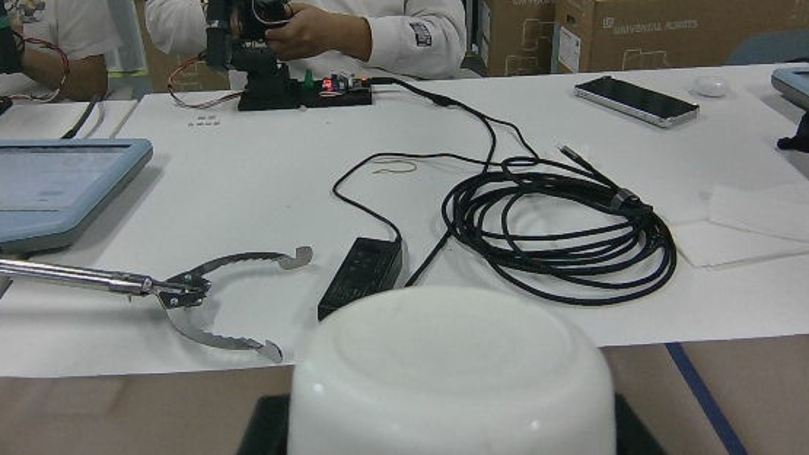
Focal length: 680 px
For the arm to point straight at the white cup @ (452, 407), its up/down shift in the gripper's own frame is 2.9 cm up.
